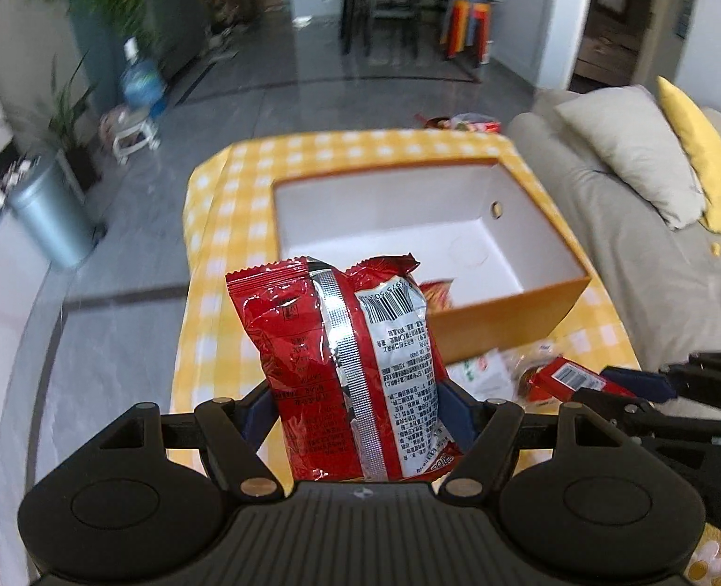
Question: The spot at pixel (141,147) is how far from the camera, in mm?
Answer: around 1514 mm

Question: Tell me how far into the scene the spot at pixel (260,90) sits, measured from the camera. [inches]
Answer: around 73.9 in

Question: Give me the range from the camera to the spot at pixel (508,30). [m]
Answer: around 1.914 m

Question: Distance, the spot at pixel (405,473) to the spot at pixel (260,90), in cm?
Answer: around 230.5 cm

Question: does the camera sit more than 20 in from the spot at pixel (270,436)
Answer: no

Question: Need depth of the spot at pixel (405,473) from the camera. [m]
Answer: around 0.131 m

